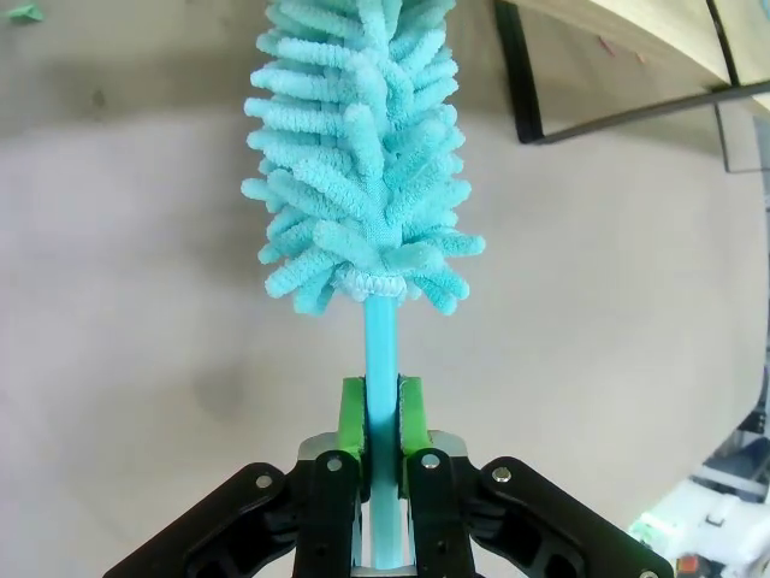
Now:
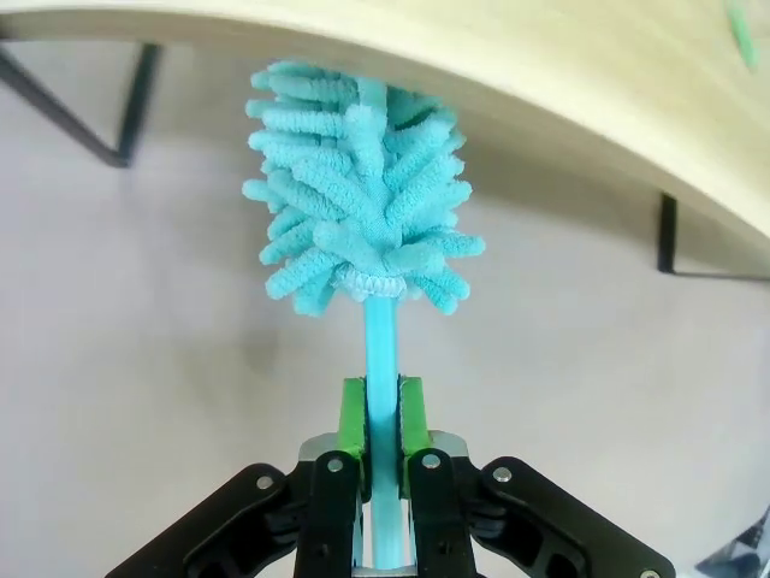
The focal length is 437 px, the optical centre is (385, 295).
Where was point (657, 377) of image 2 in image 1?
[559, 270]
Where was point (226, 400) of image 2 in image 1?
[25, 400]
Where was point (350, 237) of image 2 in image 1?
moved
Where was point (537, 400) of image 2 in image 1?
hidden
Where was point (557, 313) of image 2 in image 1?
hidden
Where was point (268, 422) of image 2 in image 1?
[68, 415]
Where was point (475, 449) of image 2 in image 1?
[318, 403]
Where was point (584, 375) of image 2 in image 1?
hidden
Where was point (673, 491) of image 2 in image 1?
[629, 402]
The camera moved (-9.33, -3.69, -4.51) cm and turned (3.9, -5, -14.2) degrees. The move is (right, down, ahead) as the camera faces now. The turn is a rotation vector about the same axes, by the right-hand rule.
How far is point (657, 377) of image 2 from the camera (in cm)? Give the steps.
Same point in image 1: (559, 270)
Lens distortion: too large to triangulate
Depth ≈ 33.9 cm
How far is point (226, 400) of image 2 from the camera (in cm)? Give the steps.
Same point in image 1: (25, 400)
Lens distortion: too large to triangulate
Depth ≈ 22.4 cm
